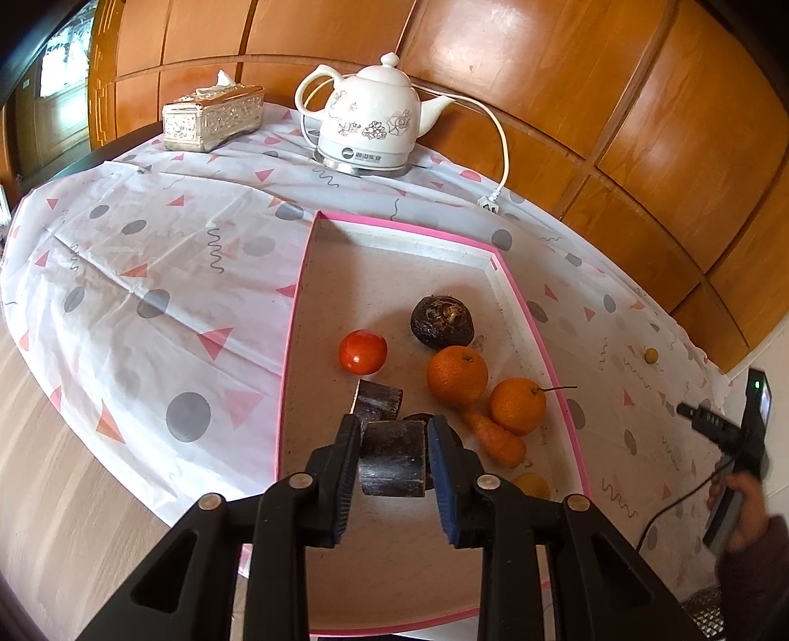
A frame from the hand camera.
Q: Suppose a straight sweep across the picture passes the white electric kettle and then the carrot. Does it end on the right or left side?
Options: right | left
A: right
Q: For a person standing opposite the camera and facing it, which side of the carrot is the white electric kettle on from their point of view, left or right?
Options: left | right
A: right
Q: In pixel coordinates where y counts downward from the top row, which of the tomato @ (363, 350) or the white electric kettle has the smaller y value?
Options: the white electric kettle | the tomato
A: the white electric kettle
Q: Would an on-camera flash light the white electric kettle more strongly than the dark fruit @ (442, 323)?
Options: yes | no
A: no
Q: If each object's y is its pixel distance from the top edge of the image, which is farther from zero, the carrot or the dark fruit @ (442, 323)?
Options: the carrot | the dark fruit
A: the carrot
